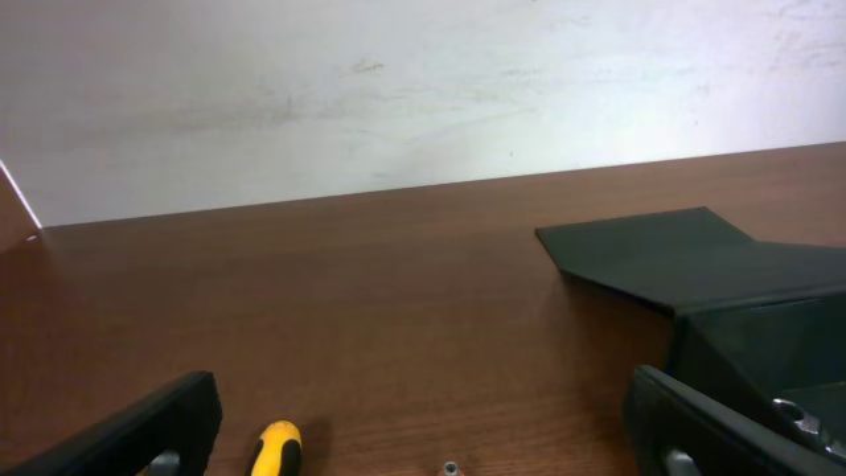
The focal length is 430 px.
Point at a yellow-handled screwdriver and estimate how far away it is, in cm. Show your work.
Pixel: (278, 455)
Endpoints: (257, 448), (300, 448)
Apparent size = 300 - 257 = 43 px
True size ≈ 2.4 cm
Distance = focal length · true size / apparent size = 430 · 2.4 / 43 = 24.0 cm
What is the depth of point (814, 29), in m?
0.566
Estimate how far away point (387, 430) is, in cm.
28.1
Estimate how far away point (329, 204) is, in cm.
60.8
